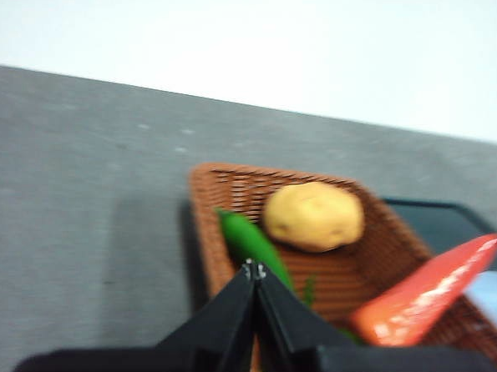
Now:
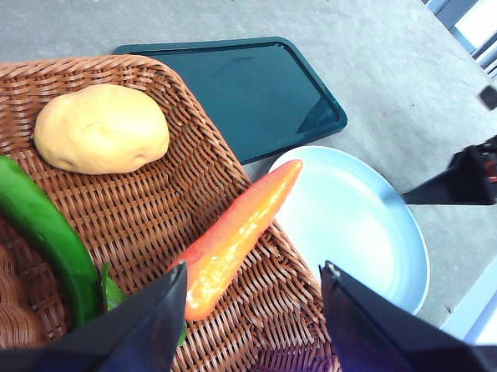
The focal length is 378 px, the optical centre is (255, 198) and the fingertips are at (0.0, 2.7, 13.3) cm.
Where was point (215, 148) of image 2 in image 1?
[401, 237]
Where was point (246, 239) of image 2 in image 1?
[443, 291]
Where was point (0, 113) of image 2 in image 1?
[245, 197]
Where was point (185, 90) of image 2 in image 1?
[375, 199]
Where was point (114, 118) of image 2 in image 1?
[322, 198]
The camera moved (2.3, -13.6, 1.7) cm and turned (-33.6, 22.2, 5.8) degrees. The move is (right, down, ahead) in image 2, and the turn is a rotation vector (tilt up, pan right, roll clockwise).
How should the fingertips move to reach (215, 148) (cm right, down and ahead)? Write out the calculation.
Same point in image 1: (401, 237)
Lens distortion: small
Without the rotation = (401, 237) rotated by (33.6, -22.2, -5.8) degrees = (243, -6)
Disparity in y = -6 - 148 = -154 px
Pixels from centre = -6 - 198 = -204 px
Depth = (focal length · move down - pixels from centre · move ahead) / disparity = (378 · (-13.6) - (-204) · 1.7) / (-154) = (-5140.8 - (-346.8)) / (-154) = -4794 / (-154) = 31.1 cm
Right of the camera = (x - centre x) · depth / focal length = (215 - 255) · 31.1 / 378 = -3.3 cm
Down from the camera = (y - centre y) · depth / focal length = (148 - 198) · 31.1 / 378 = -4.1 cm
From the fingertips = (right, down, depth) - fingertips = (-3.3, -4.1, 31.1) - (0.0, 2.7, 13.3) = (-3.3, -6.8, 17.8) cm
Between the fingers? no
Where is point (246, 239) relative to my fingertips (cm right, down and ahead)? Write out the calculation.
Same point in image 1: (443, 291)
Lens distortion: small
Without the rotation = (443, 291) rotated by (33.6, -22.2, -5.8) degrees = (280, 50)
Disparity in y = 50 - 239 = -189 px
Pixels from centre = 50 - 198 = -148 px
Depth = (focal length · move down - pixels from centre · move ahead) / disparity = (378 · (-13.6) - (-148) · 1.7) / (-189) = (-5140.8 - (-251.6)) / (-189) = -4889.2 / (-189) = 25.9 cm
Right of the camera = (x - centre x) · depth / focal length = (246 - 255) · 25.9 / 378 = -0.6 cm
Down from the camera = (y - centre y) · depth / focal length = (239 - 198) · 25.9 / 378 = 2.8 cm
From the fingertips = (right, down, depth) - fingertips = (-0.6, 2.8, 25.9) - (0.0, 2.7, 13.3) = (-0.6, 0.1, 12.6) cm
Between the fingers? no
